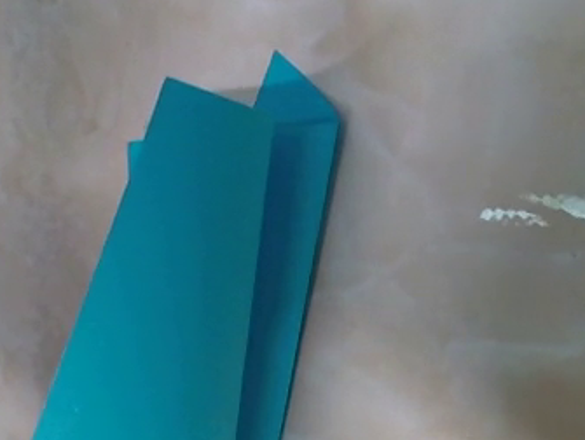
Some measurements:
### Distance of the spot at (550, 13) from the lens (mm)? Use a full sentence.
In camera coordinates, the spot at (550, 13) has a depth of 92 mm.

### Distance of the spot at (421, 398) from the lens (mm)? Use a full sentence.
In camera coordinates, the spot at (421, 398) has a depth of 112 mm.

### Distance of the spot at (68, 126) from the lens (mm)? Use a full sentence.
In camera coordinates, the spot at (68, 126) has a depth of 202 mm.

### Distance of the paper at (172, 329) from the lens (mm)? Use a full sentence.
In camera coordinates, the paper at (172, 329) has a depth of 113 mm.

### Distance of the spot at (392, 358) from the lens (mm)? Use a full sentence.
In camera coordinates, the spot at (392, 358) has a depth of 117 mm.

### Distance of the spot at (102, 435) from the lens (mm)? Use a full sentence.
In camera coordinates, the spot at (102, 435) has a depth of 109 mm.

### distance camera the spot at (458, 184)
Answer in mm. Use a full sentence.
As far as I can tell, the spot at (458, 184) is 105 mm from the camera.

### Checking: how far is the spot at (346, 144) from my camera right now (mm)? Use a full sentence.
Relative to the camera, the spot at (346, 144) sits at a depth of 121 mm.

